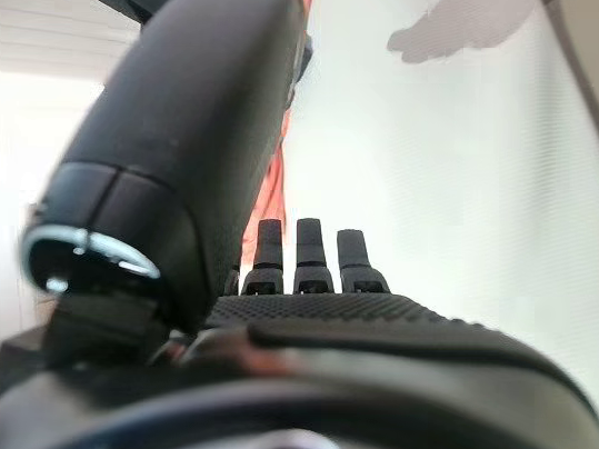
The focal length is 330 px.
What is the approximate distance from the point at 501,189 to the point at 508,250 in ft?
0.200

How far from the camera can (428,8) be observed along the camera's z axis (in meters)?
0.409

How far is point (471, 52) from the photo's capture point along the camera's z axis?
0.393m

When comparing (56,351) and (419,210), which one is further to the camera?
(419,210)

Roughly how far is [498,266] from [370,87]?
0.790ft

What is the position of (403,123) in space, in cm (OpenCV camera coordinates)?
(11.9, -11.7, 40.1)

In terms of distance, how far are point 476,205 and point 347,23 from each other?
270 millimetres

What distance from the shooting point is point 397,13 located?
41.2 cm

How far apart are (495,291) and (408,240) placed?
9.2cm

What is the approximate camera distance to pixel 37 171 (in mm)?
1762

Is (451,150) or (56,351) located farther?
(451,150)

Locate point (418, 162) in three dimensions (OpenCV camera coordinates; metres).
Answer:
(0.132, -0.070, 0.395)

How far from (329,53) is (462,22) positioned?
0.152m

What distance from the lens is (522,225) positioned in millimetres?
360

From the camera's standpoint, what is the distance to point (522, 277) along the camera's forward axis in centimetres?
35.7

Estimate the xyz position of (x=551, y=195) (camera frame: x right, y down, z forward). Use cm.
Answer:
(24.5, -3.0, 36.3)

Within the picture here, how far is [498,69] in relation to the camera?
0.387 meters

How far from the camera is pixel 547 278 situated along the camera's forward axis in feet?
1.164

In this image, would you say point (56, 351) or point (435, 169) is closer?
point (56, 351)

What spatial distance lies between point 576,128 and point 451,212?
153 millimetres

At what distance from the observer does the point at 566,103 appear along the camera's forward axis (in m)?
0.384
